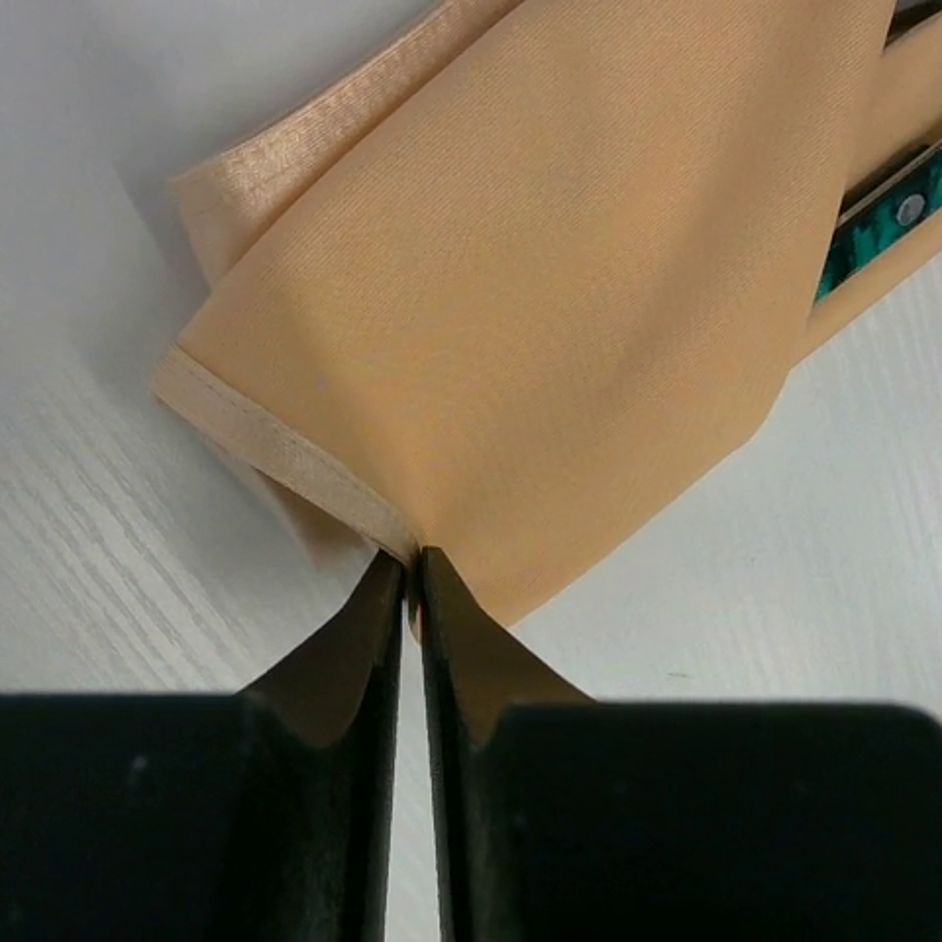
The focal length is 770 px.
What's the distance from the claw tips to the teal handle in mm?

117

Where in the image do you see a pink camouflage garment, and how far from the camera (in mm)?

Not found

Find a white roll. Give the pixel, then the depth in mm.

Not found

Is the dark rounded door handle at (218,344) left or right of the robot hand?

No dark rounded door handle in view

